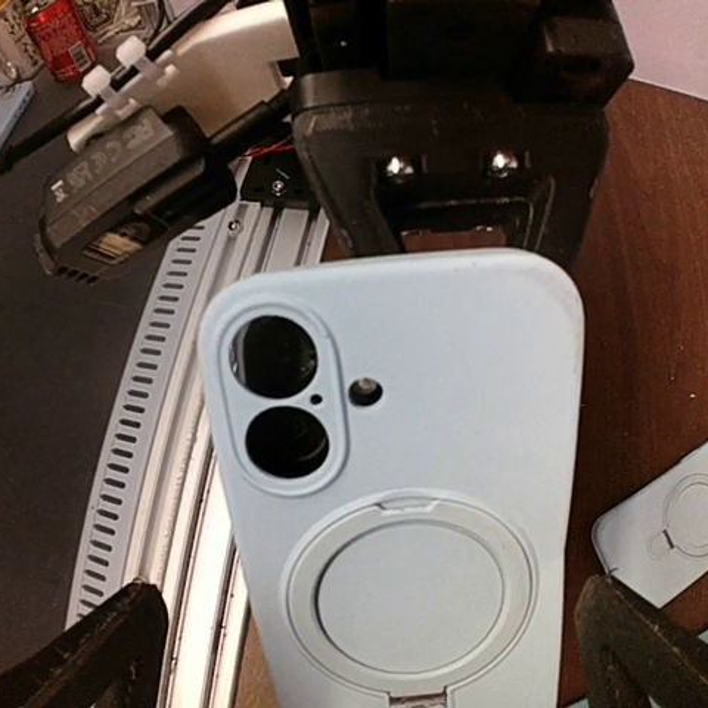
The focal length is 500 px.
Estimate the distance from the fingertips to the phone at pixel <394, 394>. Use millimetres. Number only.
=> 47
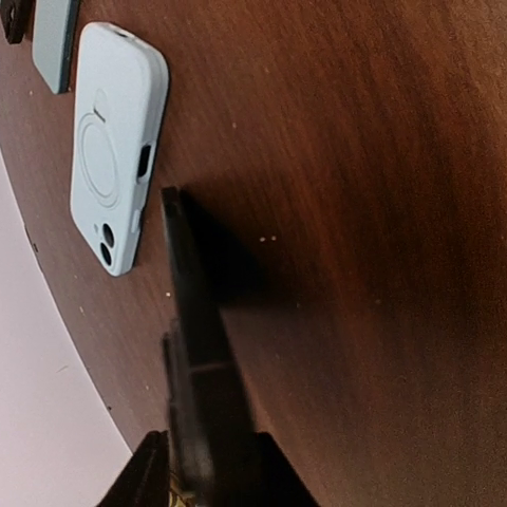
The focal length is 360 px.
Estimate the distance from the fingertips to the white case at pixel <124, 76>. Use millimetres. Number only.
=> 153
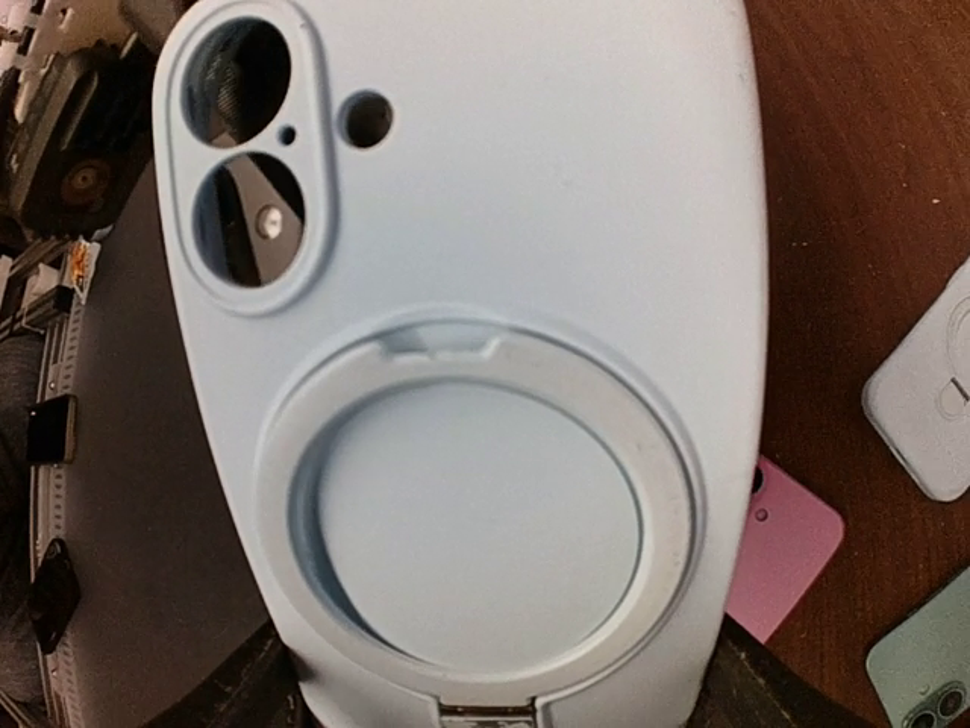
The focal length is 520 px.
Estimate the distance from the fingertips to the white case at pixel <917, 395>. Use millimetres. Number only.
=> 219
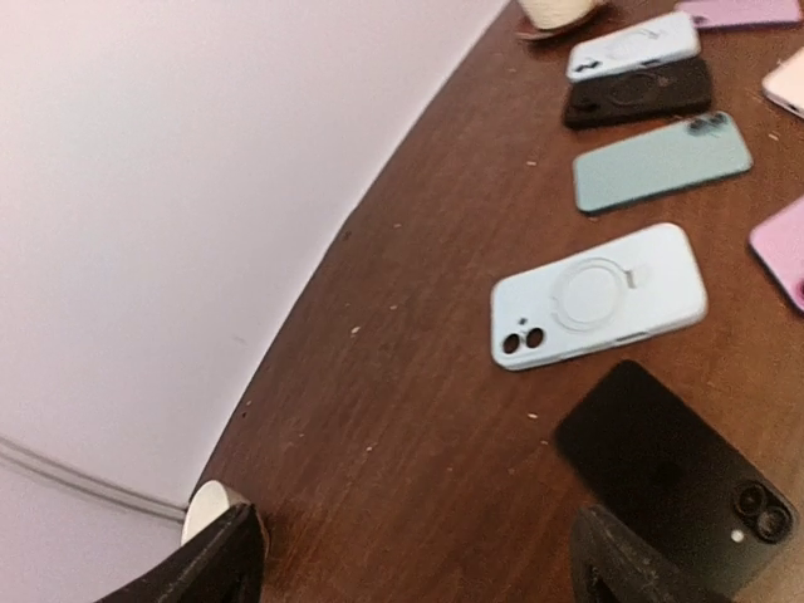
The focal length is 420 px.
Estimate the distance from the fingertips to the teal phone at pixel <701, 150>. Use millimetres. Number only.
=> 323
